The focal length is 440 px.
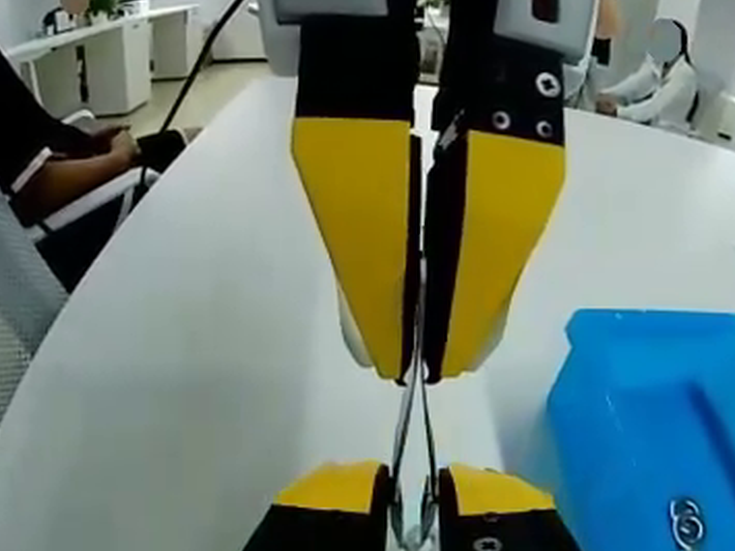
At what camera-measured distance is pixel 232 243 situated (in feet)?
0.930

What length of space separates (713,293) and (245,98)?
0.599 metres

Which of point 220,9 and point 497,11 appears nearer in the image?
point 497,11

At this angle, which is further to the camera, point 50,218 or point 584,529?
point 50,218

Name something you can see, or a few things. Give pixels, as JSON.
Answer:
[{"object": "tweezers", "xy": [410, 429]}]

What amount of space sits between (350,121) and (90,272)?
25.5cm

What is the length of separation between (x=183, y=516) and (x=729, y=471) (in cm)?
25.1

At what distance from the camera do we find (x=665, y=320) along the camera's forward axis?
169 mm

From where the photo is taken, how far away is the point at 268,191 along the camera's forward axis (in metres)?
0.343

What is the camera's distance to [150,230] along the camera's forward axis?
290 mm

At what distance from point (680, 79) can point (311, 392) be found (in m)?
2.378

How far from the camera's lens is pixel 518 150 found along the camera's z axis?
7.4cm

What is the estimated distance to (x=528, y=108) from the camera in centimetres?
7.5

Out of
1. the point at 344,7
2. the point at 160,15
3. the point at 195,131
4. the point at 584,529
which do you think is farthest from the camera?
the point at 160,15

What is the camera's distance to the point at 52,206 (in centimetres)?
57.2

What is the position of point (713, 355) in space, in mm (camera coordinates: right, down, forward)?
(184, 45, 179)

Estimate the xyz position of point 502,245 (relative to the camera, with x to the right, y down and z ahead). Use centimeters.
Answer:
(2.4, -0.5, 7.6)

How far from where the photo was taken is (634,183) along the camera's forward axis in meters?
0.434
